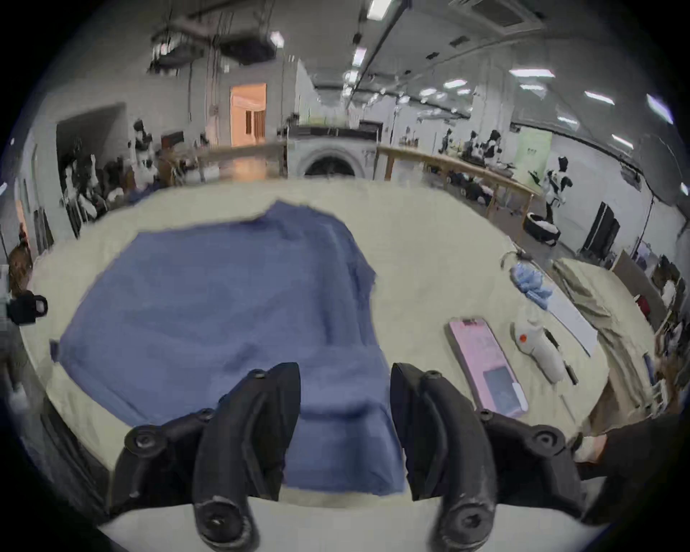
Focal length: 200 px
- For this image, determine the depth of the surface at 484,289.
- 14 in
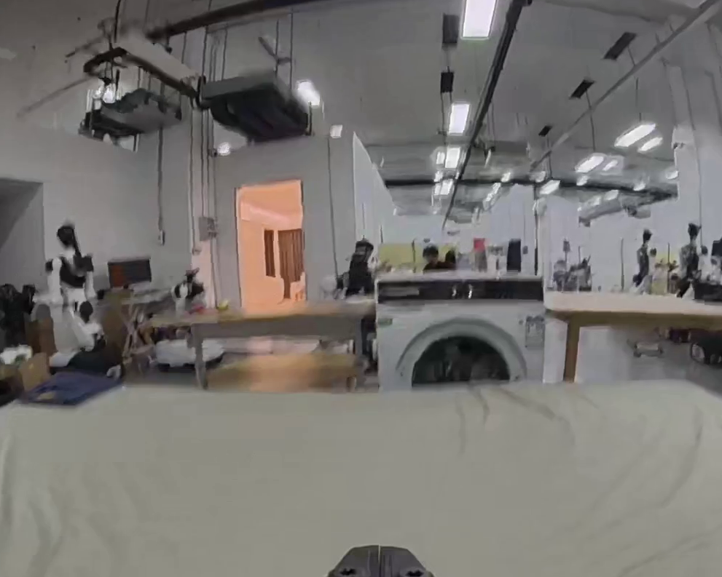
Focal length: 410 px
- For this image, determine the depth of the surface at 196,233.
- 243 in
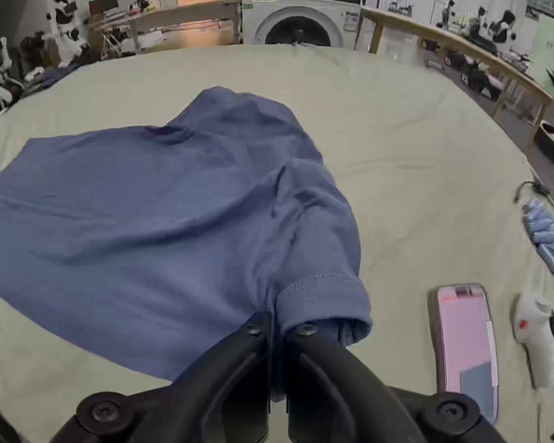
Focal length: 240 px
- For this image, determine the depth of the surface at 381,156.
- 13 in
